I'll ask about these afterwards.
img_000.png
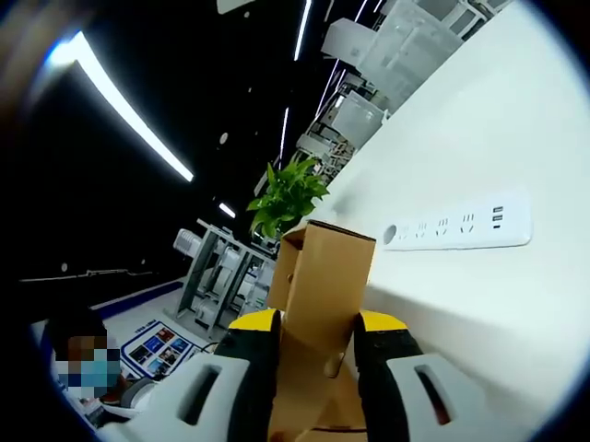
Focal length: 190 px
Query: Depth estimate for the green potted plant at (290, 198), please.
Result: 67.1cm
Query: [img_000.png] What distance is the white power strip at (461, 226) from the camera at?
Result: 17.8cm
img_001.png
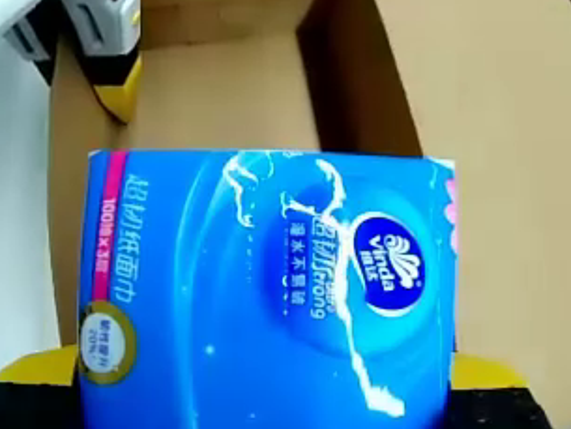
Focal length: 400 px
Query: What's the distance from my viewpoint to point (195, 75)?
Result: 25.1cm
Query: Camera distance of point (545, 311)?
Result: 15.1cm
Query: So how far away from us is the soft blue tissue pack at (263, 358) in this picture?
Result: 7.2cm
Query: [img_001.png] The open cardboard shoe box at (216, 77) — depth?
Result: 25.2cm
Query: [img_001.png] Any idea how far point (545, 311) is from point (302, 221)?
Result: 14.7cm
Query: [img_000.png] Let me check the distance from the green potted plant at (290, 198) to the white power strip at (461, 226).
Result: 55.7cm
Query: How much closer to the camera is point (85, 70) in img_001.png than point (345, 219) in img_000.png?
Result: 49.4cm
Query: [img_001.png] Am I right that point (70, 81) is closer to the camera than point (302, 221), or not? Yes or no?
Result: no
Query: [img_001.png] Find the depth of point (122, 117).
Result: 22.7cm
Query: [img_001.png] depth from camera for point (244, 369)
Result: 7.1cm
